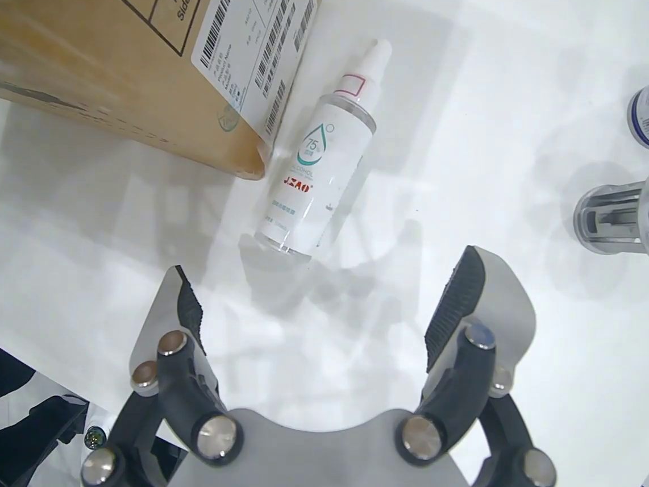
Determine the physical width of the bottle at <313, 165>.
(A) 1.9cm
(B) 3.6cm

B

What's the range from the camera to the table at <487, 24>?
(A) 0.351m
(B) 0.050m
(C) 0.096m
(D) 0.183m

D

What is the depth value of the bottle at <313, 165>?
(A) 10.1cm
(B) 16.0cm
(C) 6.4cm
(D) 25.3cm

B

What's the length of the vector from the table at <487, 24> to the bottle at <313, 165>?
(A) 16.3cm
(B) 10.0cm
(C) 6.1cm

A

